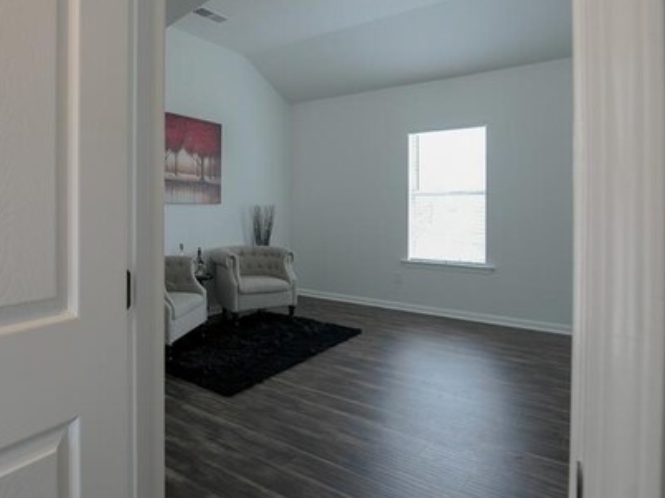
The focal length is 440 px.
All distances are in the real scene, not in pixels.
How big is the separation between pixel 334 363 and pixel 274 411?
989 millimetres

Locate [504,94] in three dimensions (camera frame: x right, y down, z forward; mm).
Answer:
(1797, -1697, 5018)

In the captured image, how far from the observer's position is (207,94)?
472 cm

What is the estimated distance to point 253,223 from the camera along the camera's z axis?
552 cm

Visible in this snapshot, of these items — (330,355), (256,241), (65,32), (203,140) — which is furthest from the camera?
(256,241)

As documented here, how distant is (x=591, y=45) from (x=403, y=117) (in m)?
5.19

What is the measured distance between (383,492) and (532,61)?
4.44 metres

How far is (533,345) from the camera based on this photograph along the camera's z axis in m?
4.57

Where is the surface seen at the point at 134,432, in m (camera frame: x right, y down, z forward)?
(-0.44, 0.40, 0.94)

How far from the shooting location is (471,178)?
5.31 metres

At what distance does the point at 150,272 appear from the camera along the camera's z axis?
38.6 inches

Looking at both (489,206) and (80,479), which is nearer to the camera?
(80,479)

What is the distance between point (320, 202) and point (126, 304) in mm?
5258

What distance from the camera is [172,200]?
4316mm

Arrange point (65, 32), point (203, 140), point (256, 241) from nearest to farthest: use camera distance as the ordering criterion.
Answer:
1. point (65, 32)
2. point (203, 140)
3. point (256, 241)

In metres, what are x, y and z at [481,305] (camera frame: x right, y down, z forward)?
(1.58, 0.60, 5.34)

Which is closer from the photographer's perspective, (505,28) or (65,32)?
(65,32)

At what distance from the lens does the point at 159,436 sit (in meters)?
1.04

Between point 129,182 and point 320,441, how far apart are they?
2075 millimetres

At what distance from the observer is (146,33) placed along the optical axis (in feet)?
2.94

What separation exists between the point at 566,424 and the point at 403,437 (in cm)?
106

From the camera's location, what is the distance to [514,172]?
199 inches

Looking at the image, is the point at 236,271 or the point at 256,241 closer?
the point at 236,271
